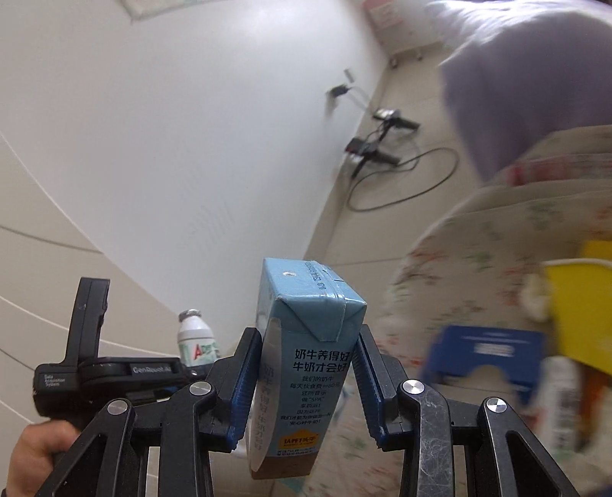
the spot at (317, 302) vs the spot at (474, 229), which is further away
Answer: the spot at (474, 229)
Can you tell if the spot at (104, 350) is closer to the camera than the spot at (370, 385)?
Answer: no
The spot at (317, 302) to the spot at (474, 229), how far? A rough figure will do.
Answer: 27 cm
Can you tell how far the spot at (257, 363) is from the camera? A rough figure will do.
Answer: 10 cm
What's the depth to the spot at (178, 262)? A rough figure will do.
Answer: 51 cm
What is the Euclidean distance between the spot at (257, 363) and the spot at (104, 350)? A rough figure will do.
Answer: 34 cm
